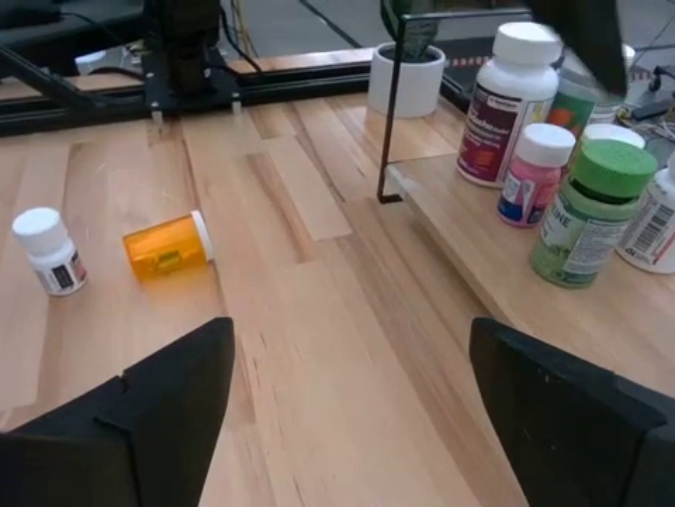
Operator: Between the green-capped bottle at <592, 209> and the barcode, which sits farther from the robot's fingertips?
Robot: the barcode
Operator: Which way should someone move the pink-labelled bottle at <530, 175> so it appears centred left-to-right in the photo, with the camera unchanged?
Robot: left
